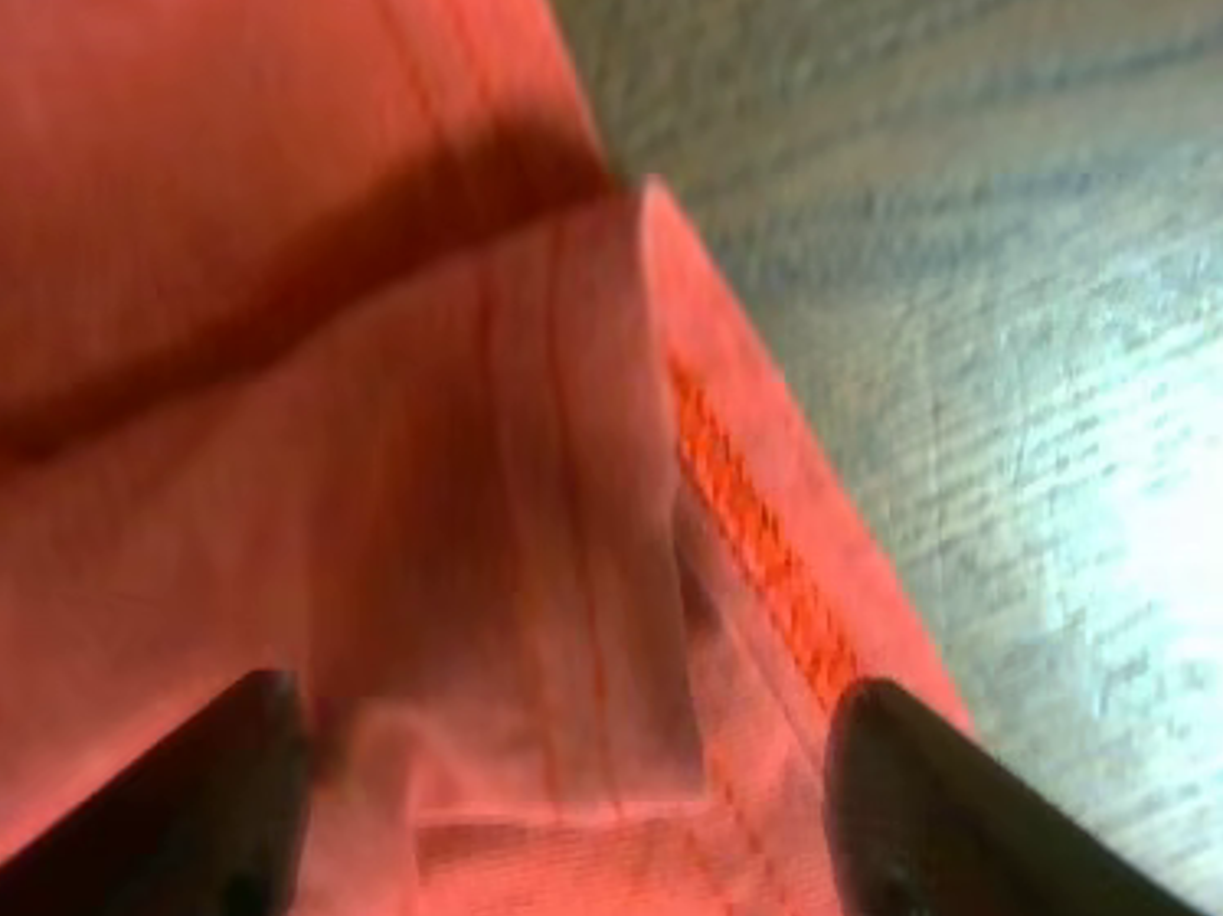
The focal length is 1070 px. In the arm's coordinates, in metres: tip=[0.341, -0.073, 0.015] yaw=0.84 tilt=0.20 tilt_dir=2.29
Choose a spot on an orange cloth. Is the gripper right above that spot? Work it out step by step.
Orange cloth: at (135, 354)
Where the gripper would land: (562, 661)
Gap right in the picture: about -0.044 m
Gap up in the picture: about 0.029 m
Picture right, in the arm's axes = (cos(yaw), sin(yaw)) = (cos(0.84), sin(0.84)) = (0.667, 0.745)
Picture up, in the arm's axes = (-sin(yaw), cos(yaw)) = (-0.745, 0.667)
Move = gap right * picture right + gap up * picture up = -0.044 * (0.667, 0.745) + 0.029 * (-0.745, 0.667) = (-0.051, -0.013) m
Target = tip + move = (0.341, -0.073) + (-0.051, -0.013) = (0.290, -0.086) m
Distance to move = sqrt((-0.051)^2 + (-0.013)^2) = 0.053 m
Lined up (within 0.02 m)? 0.053 >= 0.02, so no
